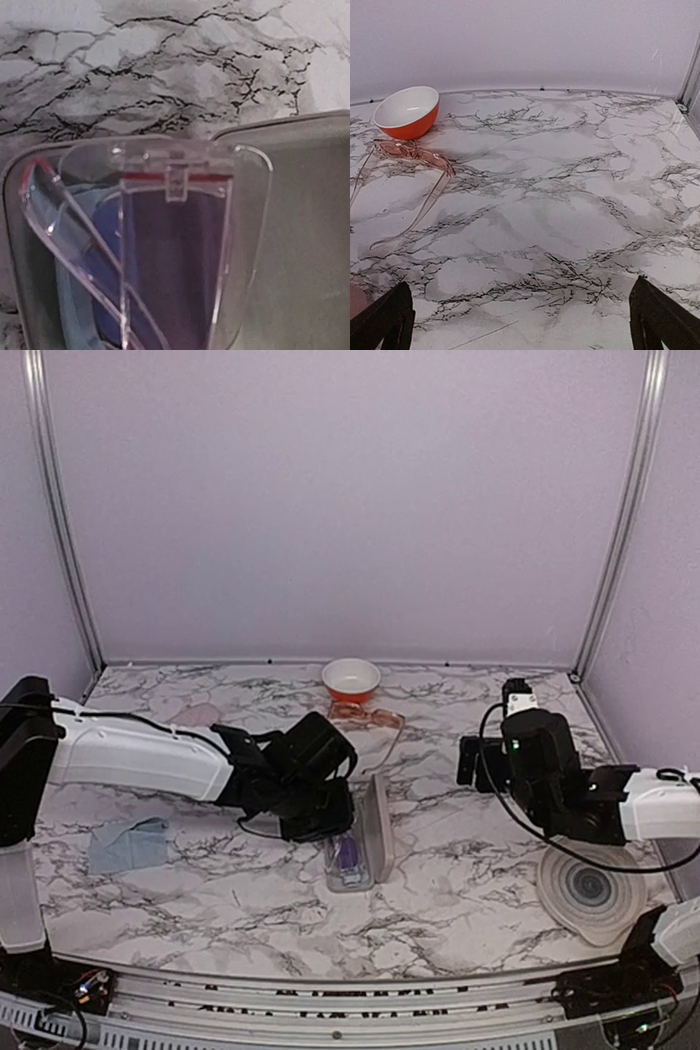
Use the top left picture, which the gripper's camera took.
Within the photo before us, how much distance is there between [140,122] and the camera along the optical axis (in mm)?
139

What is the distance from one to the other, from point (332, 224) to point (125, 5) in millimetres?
112

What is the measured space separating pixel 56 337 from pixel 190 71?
0.386ft

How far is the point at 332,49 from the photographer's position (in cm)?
20.2

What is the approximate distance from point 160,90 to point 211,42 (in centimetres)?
3.6

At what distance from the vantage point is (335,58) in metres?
0.203

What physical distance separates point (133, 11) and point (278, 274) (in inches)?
4.51

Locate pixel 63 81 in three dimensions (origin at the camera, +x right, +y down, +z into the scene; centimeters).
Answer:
(-3.9, -3.4, 12.5)

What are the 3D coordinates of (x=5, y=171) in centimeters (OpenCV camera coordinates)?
(-5.6, -0.2, 11.4)

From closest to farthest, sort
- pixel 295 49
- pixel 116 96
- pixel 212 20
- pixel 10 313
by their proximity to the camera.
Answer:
pixel 10 313, pixel 116 96, pixel 212 20, pixel 295 49

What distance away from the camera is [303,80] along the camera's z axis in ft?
0.611

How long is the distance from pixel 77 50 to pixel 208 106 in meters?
0.059

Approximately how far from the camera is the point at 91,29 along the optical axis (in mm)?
131

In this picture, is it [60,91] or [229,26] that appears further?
[229,26]

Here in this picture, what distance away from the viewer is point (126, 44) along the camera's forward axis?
13.8cm

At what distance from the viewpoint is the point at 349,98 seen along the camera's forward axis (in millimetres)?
207

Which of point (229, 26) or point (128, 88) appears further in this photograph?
point (229, 26)

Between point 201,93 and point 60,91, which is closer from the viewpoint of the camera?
point 60,91

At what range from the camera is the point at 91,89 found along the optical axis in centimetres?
13.0

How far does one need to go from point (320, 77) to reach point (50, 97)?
0.147m

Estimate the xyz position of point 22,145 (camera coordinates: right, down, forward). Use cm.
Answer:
(-5.2, -1.1, 11.7)

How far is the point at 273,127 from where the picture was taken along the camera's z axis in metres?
0.110

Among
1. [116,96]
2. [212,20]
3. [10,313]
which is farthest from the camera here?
[212,20]
